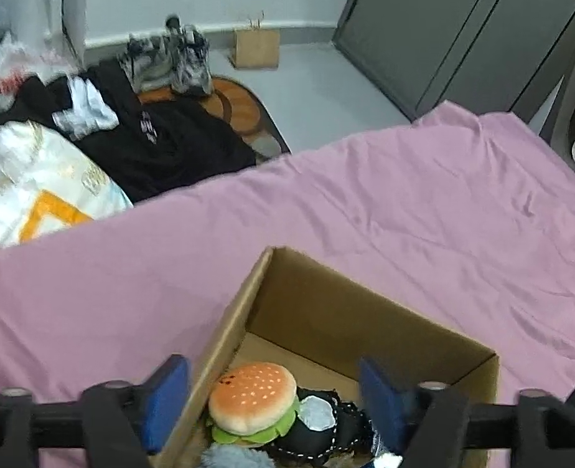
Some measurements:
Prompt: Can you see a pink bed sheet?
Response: yes

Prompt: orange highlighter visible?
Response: no

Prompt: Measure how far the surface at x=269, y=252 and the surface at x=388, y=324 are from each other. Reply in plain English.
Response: I get 79 mm.

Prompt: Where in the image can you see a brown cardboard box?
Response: x=362, y=300

